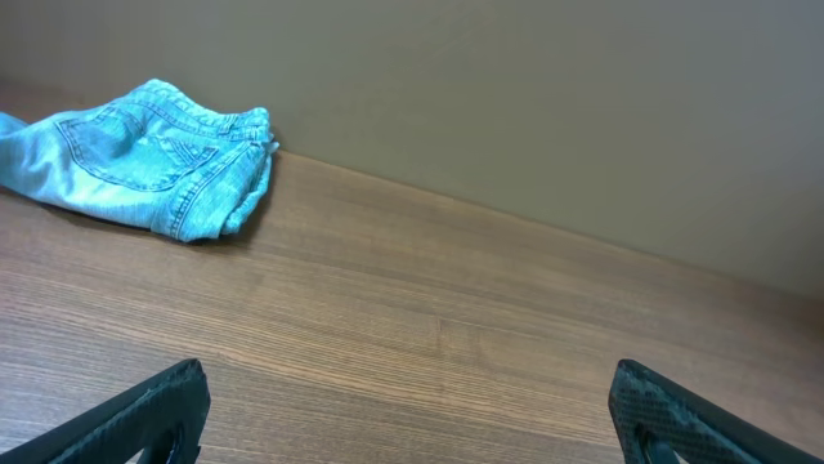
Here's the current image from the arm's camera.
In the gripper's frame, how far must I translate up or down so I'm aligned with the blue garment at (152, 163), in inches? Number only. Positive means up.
-1.9
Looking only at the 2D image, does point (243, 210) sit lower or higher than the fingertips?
higher
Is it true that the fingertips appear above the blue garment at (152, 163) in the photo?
no
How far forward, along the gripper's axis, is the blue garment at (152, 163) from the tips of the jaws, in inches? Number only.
13.2
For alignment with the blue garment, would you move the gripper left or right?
left
